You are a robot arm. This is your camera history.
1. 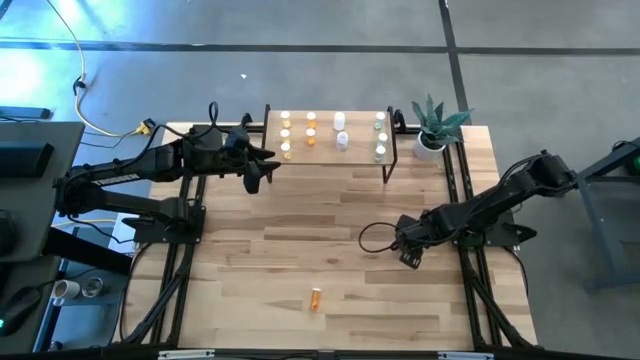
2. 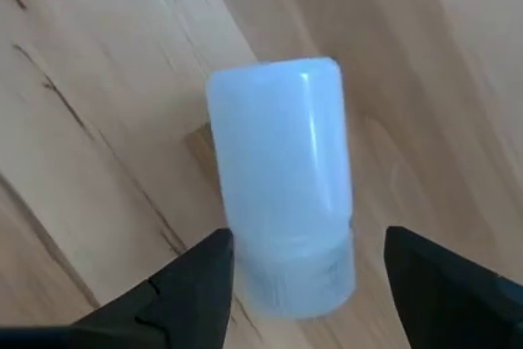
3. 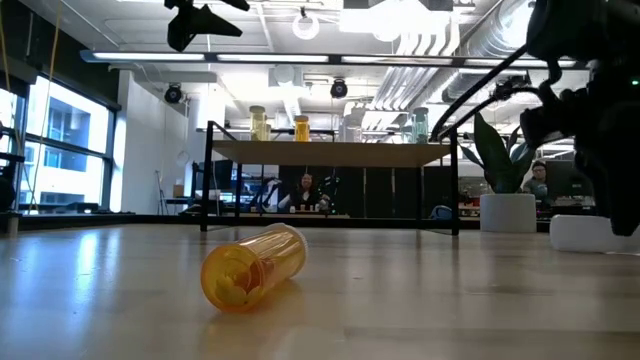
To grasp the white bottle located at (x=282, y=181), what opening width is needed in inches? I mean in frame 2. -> roughly 1.3 inches
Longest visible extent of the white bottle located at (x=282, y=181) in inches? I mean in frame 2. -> roughly 2.5 inches
